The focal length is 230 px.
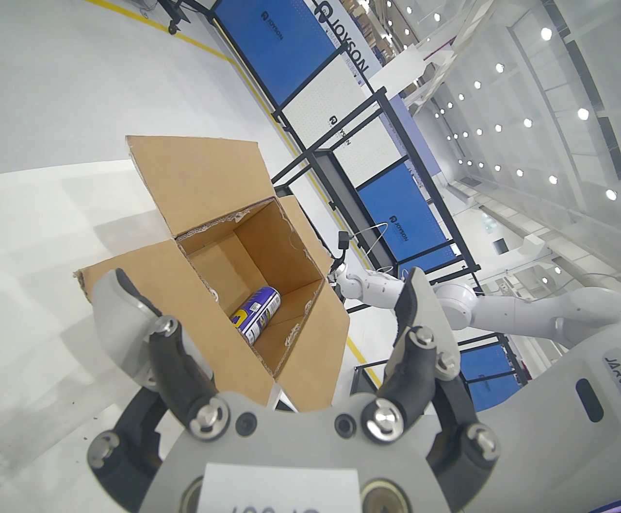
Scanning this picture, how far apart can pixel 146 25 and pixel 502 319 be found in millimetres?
2952

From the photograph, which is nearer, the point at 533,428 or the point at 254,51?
the point at 533,428

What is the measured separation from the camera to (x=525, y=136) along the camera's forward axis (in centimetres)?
397.0

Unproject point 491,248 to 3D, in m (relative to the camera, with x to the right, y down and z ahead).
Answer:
(4.104, -0.248, 4.728)

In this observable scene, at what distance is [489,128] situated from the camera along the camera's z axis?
4578mm

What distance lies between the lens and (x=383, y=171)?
2850mm

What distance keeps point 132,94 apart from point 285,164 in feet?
5.286

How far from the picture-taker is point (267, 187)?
0.505 metres

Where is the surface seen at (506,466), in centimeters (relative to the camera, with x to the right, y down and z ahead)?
(32.0, 31.3, 31.3)

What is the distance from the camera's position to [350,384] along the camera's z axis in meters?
1.853

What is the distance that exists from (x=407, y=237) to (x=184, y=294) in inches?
126.74

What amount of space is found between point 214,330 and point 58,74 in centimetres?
168.1

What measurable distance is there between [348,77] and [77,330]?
3.243m

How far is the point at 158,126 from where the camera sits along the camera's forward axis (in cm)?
142.9

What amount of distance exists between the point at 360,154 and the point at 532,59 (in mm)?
3323

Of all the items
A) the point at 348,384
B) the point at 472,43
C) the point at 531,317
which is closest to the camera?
the point at 531,317

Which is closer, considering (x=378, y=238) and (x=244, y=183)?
(x=244, y=183)

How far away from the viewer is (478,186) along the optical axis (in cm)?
525.3

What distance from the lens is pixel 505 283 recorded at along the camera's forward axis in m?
4.401

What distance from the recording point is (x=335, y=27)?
2582 millimetres

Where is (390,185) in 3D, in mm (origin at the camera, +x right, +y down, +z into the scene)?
(1165, -940, 2875)

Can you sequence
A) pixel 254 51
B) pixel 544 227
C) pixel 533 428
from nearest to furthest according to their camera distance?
pixel 533 428 → pixel 254 51 → pixel 544 227
